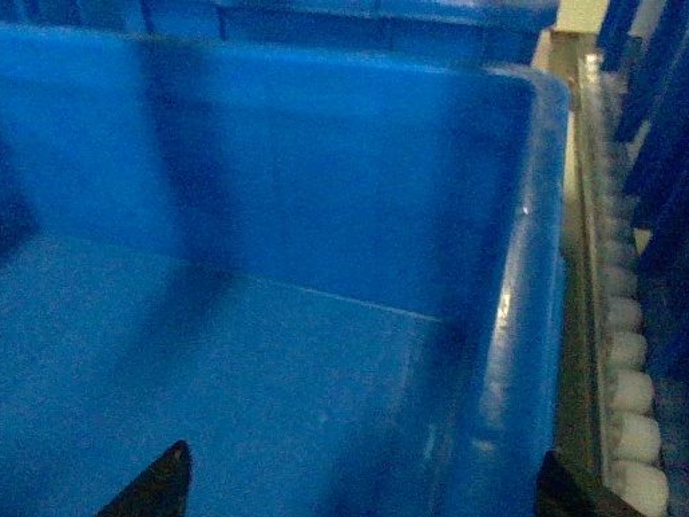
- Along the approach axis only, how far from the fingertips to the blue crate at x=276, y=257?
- 23.9 centimeters
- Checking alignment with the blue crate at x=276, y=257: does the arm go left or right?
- left
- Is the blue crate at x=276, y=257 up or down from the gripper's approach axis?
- down
